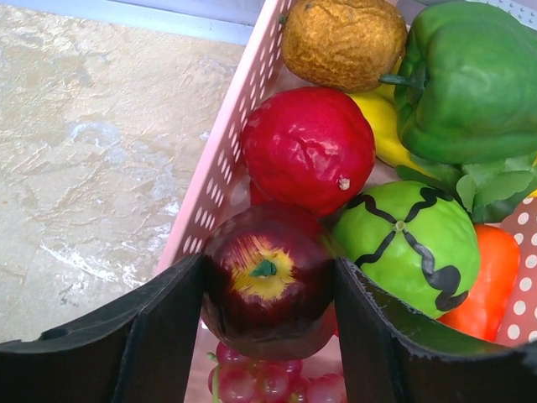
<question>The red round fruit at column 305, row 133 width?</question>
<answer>about 6.8 cm</answer>
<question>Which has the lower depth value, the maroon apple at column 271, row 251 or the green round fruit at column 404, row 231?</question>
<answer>the maroon apple</answer>
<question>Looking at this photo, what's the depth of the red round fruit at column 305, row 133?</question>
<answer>about 17.8 cm</answer>
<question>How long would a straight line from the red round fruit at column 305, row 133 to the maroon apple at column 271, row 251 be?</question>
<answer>about 6.9 cm</answer>
